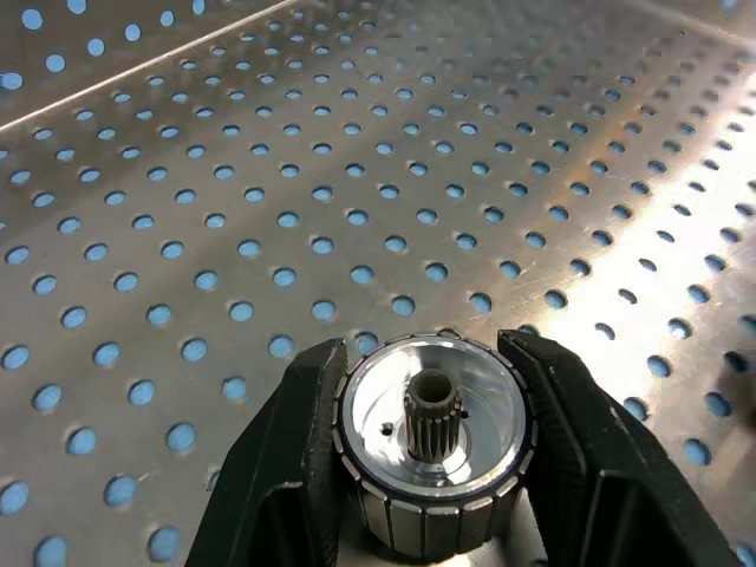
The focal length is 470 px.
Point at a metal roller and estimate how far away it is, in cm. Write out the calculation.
Position in the image: (431, 441)
Endpoints: (349, 474), (529, 410)
Size in the image = sqrt((529 - 349)^2 + (474 - 410)^2) = 191 px
Physical size: about 3.4 cm
Distance = focal length * physical size / size in the image = 470 * 3.4 / 191 = 8.4 cm
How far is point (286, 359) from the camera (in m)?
0.13
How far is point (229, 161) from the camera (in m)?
0.17
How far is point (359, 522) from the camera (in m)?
0.11
